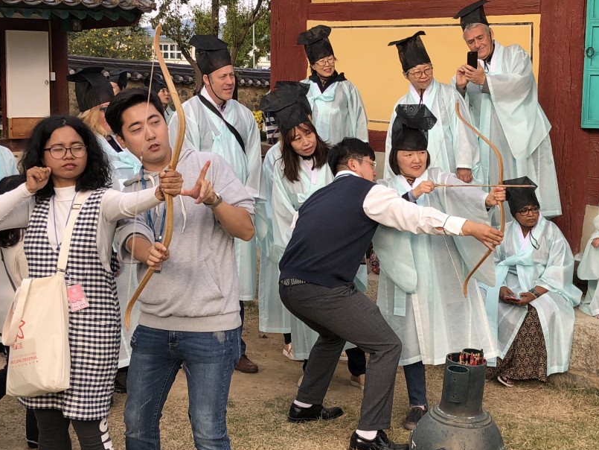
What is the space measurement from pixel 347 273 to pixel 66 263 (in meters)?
1.58

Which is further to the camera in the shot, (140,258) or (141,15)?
(141,15)

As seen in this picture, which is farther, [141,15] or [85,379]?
[141,15]

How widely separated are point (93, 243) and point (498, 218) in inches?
137

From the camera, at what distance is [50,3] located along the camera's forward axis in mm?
11899

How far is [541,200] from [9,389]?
170 inches

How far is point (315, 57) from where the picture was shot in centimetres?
640

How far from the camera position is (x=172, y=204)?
315cm

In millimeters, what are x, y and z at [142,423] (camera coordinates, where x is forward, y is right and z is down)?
(3477, -607, 767)

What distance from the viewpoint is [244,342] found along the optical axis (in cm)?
666

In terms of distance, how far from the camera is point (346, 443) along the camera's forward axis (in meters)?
4.75

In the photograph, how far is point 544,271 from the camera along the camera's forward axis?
5772mm

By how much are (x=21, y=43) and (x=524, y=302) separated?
390 inches

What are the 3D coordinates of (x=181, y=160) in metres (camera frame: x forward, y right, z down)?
(3.48, -0.46, -0.25)

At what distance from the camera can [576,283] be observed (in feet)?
21.4

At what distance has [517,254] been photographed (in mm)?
5769

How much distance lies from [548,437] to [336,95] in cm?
293

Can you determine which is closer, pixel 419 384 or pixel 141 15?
pixel 419 384

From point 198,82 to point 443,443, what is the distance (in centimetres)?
1587

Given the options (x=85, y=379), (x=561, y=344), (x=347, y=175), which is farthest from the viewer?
(x=561, y=344)

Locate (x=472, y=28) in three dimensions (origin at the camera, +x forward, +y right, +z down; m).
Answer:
(6.11, 1.20, -1.36)

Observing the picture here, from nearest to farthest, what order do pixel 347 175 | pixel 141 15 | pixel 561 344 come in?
1. pixel 347 175
2. pixel 561 344
3. pixel 141 15

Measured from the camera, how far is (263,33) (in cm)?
2691
